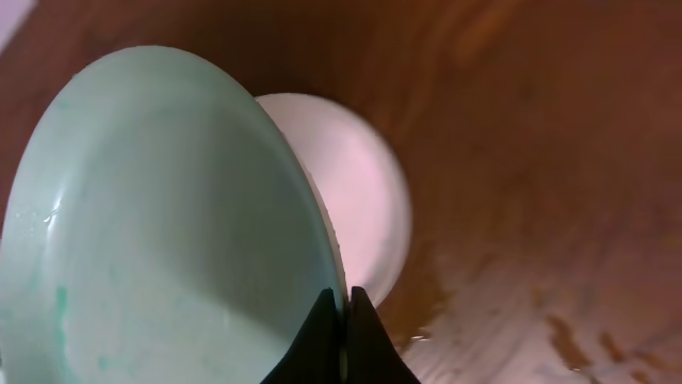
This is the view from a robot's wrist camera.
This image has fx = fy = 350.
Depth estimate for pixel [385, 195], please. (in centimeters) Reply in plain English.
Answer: Relative to the camera, pixel [385, 195] sits at a depth of 25.5 centimeters.
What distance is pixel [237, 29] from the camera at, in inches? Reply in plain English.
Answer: Seen from the camera, pixel [237, 29] lies at a depth of 11.4 inches.
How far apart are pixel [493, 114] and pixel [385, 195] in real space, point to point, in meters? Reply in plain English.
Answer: The Euclidean distance from pixel [493, 114] to pixel [385, 195] measures 0.097 meters.
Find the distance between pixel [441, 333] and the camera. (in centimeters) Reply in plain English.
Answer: Measured from the camera, pixel [441, 333] is 25.2 centimeters away.
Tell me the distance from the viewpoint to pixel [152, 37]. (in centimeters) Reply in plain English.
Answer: Looking through the camera, pixel [152, 37] is about 30.5 centimeters away.
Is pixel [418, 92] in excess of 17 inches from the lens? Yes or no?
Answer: no
